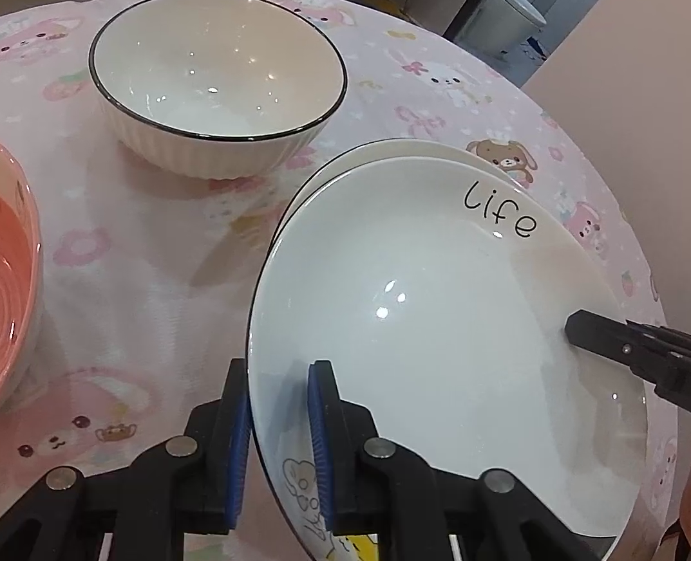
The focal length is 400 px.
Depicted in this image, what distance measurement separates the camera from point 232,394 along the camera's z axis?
0.317ft

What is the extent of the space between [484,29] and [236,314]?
246.8cm

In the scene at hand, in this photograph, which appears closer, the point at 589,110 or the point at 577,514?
the point at 577,514

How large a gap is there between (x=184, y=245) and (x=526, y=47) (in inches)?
135.22

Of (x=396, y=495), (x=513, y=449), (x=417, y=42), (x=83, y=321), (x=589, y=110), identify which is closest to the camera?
(x=396, y=495)

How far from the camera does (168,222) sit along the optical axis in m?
0.17

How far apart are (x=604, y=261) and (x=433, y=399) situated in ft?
0.87

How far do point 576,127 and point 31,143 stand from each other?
2.080 feet

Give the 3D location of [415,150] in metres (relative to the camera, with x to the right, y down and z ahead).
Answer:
(0.036, -0.063, 0.187)

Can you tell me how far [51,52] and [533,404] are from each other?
359 mm

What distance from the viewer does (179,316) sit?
0.15 meters

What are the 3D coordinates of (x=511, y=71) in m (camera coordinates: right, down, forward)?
(1.136, -1.323, 2.154)

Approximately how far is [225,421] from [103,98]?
0.12 m

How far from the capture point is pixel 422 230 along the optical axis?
18.4 centimetres

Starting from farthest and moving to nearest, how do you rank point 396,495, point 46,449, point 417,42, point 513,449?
point 417,42 > point 513,449 > point 46,449 > point 396,495

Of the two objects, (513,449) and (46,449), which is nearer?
(46,449)

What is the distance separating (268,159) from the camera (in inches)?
5.94

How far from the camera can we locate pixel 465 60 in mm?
356

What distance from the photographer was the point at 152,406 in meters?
0.14

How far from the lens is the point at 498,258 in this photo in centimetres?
20.3

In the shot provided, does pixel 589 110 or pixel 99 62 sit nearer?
pixel 99 62

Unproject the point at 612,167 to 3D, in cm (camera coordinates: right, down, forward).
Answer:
(39.7, -15.6, 46.3)

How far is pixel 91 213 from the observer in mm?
153
